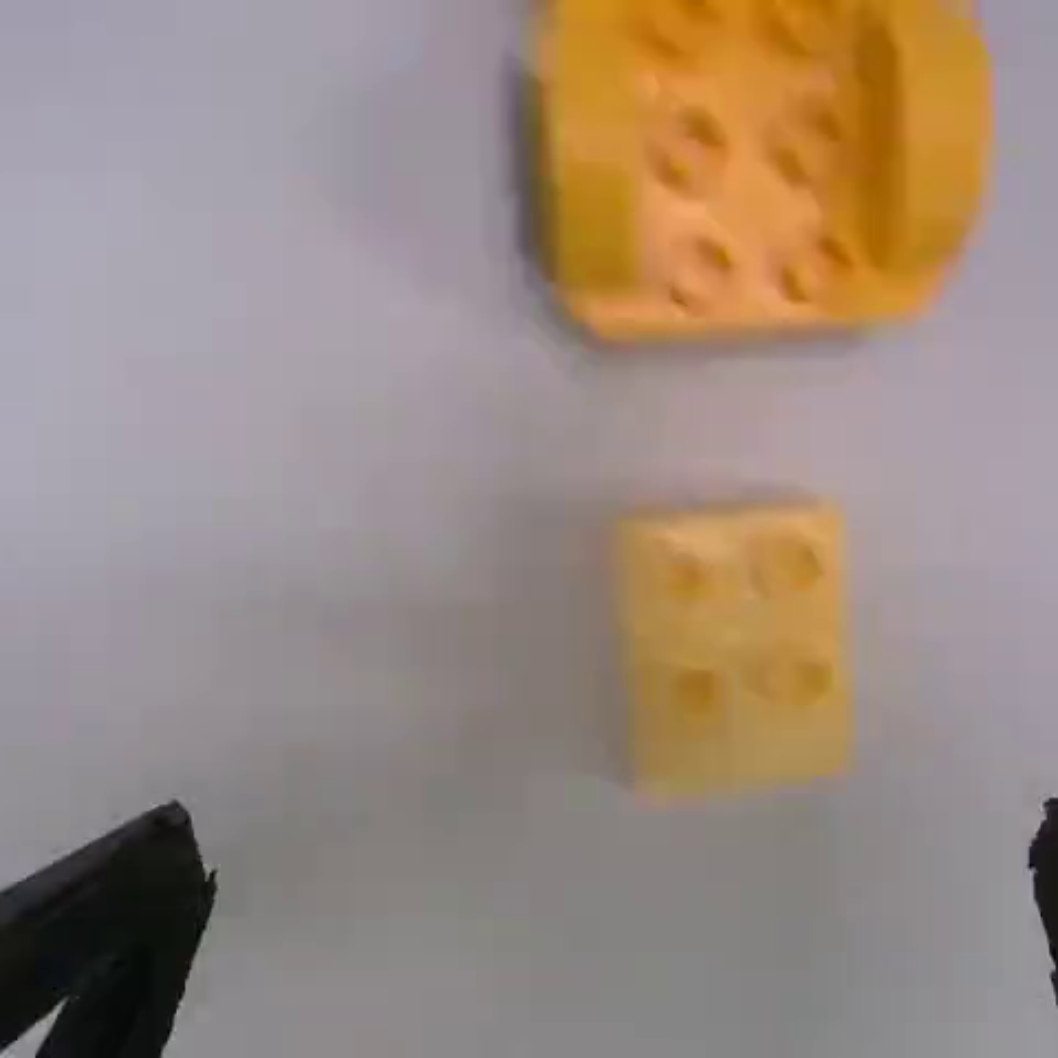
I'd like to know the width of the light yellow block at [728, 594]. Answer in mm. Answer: approximately 33 mm
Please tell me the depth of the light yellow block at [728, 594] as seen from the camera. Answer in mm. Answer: approximately 128 mm
